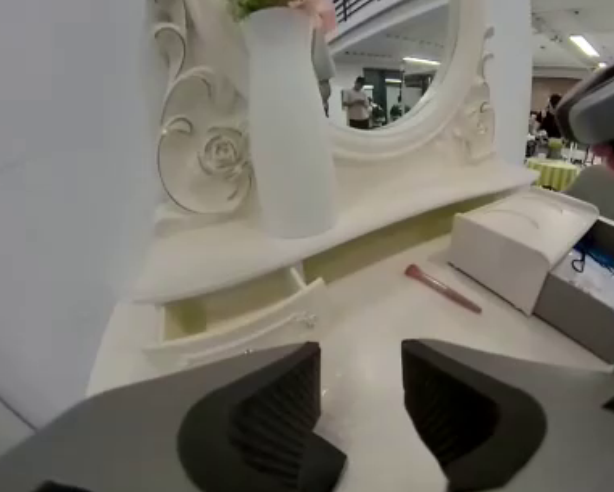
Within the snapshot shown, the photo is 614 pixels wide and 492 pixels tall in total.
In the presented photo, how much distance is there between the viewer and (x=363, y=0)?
278.1cm

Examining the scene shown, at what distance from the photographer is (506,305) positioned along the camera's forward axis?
235 millimetres

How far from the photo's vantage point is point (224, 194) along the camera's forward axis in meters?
0.324

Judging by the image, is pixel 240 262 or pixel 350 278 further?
pixel 350 278

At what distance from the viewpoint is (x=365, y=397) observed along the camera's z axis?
7.70 inches

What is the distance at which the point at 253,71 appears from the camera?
0.699ft

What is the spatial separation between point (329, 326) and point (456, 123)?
45.4 cm

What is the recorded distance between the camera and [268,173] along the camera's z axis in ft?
0.838

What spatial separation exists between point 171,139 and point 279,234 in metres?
0.181

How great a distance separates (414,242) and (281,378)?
374 millimetres

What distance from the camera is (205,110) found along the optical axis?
270 mm

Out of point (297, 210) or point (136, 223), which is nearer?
point (297, 210)

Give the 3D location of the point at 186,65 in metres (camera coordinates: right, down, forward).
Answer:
(-0.153, -0.210, 0.238)

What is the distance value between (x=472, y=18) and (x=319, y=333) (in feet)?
2.060

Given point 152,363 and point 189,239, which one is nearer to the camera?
point 152,363

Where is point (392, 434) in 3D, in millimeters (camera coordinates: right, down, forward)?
(62, 153, 163)

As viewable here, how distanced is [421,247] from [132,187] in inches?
17.51

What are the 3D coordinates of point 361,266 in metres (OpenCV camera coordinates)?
(0.082, 0.032, 0.359)

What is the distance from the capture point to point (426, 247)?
1.230 feet

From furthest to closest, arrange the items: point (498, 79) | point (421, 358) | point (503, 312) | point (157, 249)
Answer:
point (498, 79), point (157, 249), point (503, 312), point (421, 358)

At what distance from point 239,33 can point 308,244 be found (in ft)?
0.849

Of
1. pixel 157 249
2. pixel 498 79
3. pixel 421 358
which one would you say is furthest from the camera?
pixel 498 79

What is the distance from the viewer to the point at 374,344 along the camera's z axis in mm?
242
